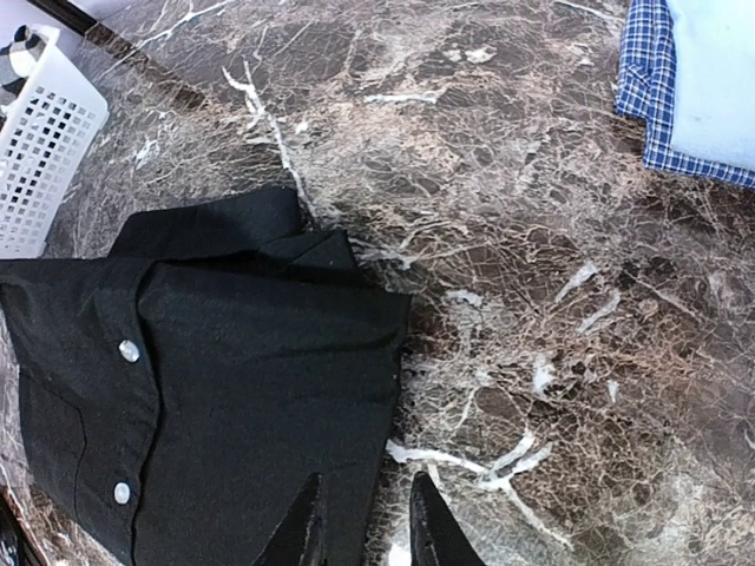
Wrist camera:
[request] Pushing the black cloth at x=261, y=388 rightward: does that bring it nearer the image centre?
[reply] yes
[request] Which vertical rule-of-thirds line is the black cloth at x=261, y=388 nearer to: left or right?
[reply] left
